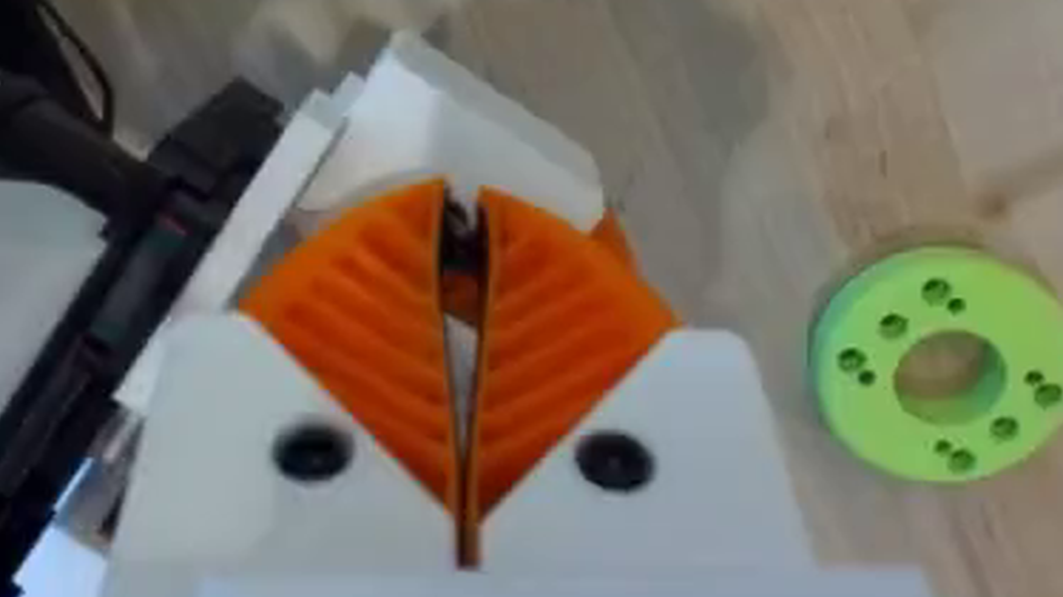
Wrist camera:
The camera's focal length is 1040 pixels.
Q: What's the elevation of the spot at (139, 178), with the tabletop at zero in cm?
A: 19.6cm
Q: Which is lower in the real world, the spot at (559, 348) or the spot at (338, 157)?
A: the spot at (338, 157)
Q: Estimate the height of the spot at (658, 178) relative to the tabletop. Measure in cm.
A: 0.0cm
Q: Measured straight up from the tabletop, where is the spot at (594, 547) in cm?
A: 30.3cm
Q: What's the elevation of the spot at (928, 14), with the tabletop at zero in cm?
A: 0.0cm
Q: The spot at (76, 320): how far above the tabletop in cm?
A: 20.5cm
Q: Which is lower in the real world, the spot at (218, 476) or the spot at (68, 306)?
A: the spot at (68, 306)
